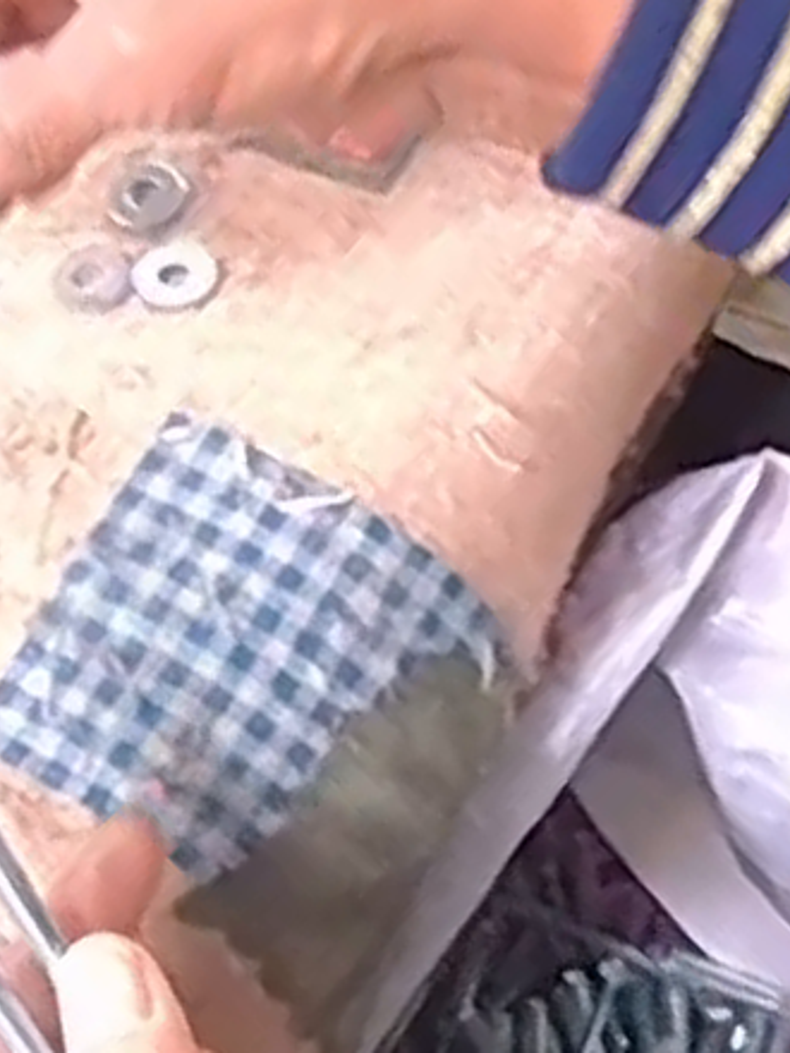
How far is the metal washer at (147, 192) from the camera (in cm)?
40.6
